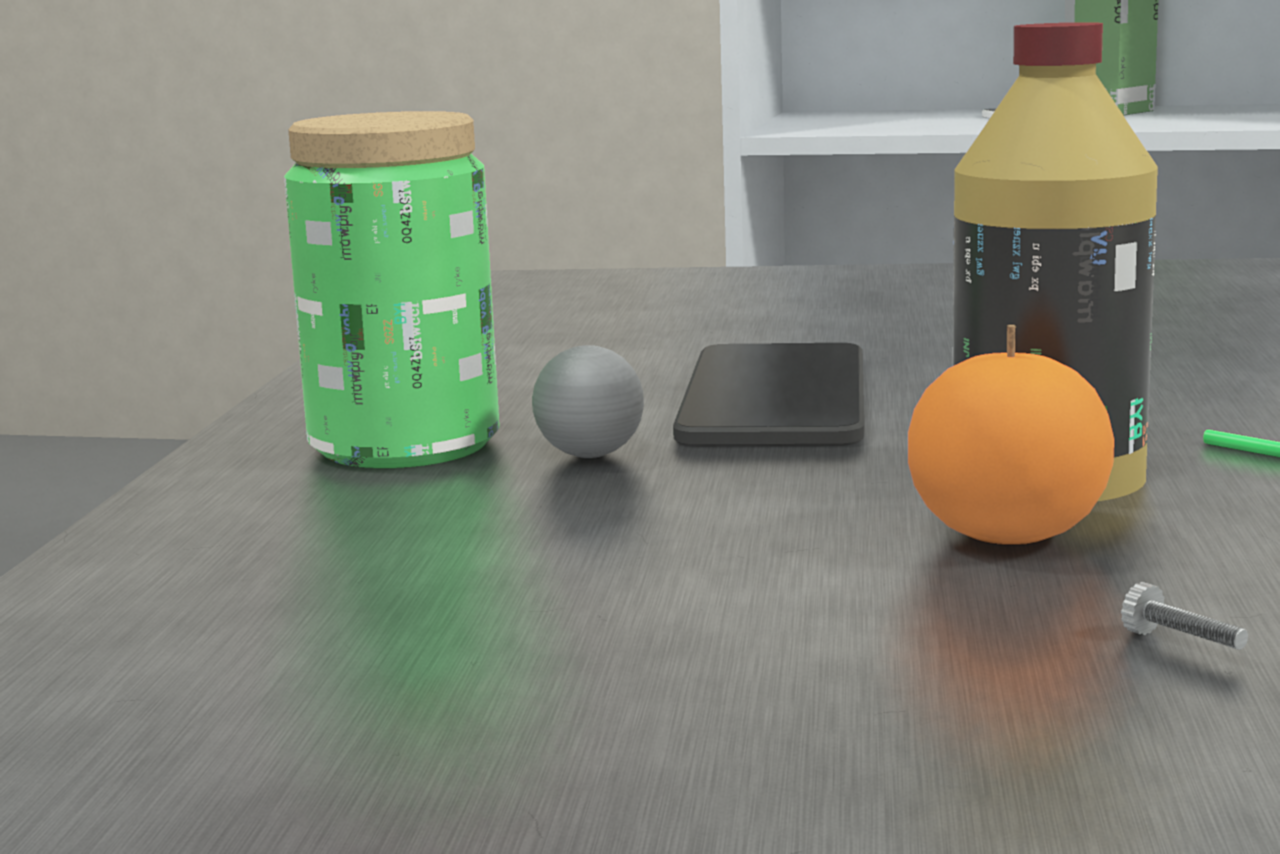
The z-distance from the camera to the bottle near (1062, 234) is 0.597 meters.
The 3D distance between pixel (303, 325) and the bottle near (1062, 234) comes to 0.292 meters.
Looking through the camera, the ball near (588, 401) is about 0.676 meters away.
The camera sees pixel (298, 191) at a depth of 0.677 meters.
